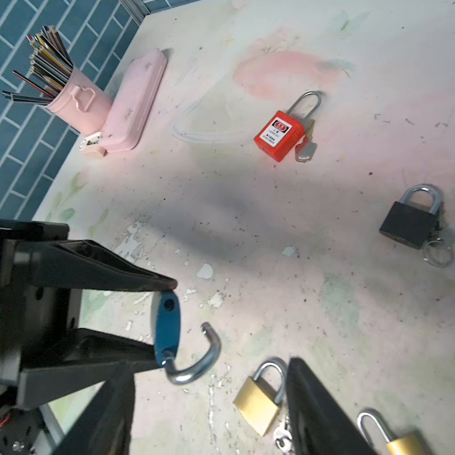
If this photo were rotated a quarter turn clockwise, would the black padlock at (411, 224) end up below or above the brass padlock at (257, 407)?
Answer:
below
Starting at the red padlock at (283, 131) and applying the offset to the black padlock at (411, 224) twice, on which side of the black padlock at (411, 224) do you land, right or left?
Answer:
right
